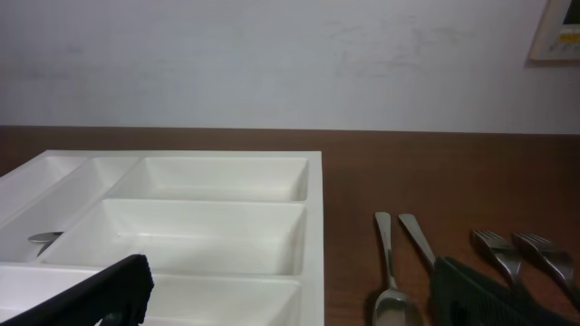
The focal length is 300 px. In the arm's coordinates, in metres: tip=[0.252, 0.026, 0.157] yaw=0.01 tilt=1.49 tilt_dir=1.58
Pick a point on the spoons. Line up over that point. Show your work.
Spoons: at (391, 290)
Spot straight below the gripper: below the image
Offset right in the image ≈ 0.089 m
Offset up in the image ≈ 0.113 m
Image right, in the arm's axes = (cos(yaw), sin(yaw)) = (cos(0.01), sin(0.01)) = (1.000, 0.010)
Image up, in the arm's axes = (-sin(yaw), cos(yaw)) = (-0.010, 1.000)
Move = offset right * image right + offset up * image up = 0.089 * (1.000, 0.010) + 0.113 * (-0.010, 1.000) = (0.088, 0.114) m
Goal = tip + move = (0.252, 0.026) + (0.088, 0.114) = (0.340, 0.140) m
Distance to move = sqrt(0.088^2 + 0.114^2) = 0.144 m
Lined up already (within 0.02 m)? 0.144 >= 0.02, so no
